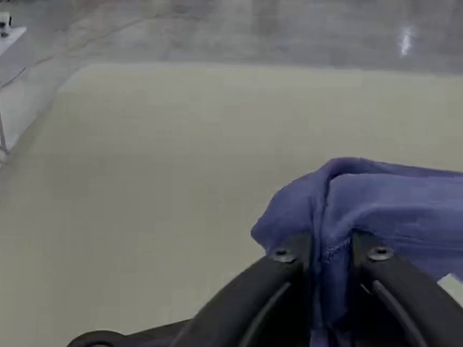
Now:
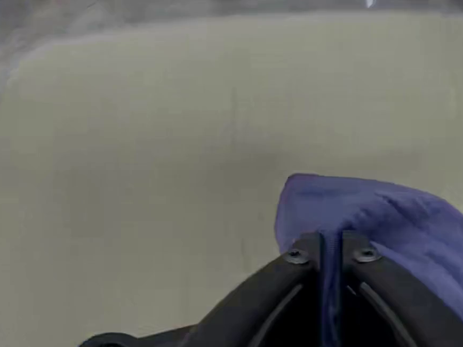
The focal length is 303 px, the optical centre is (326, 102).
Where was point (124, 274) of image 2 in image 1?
[168, 293]
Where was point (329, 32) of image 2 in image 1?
[369, 92]
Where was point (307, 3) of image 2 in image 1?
[346, 49]
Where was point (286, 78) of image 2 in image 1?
[327, 133]
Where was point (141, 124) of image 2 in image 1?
[192, 160]
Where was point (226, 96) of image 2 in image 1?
[272, 144]
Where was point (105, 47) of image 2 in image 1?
[157, 77]
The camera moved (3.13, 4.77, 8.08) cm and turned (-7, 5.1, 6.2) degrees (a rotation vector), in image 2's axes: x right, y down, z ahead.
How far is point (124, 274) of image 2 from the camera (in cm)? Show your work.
Same point in image 1: (168, 293)
Lens distortion: too large to triangulate
Estimated depth: about 35.0 cm
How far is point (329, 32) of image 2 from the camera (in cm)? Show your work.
Same point in image 1: (369, 92)
Lens distortion: small
Without the rotation = (369, 92) rotated by (7, -5.1, -6.2) degrees = (339, 52)
Disparity in y = 52 - 32 = 20 px
Pixels from centre = 52 - 102 = -50 px
Depth = (focal length * move down - pixels from centre * move ahead) / disparity = (303 * 4.77 - (-50) * 8.08) / 20 = (1445.31 - (-404)) / 20 = 1849.31 / 20 = 92.5 cm
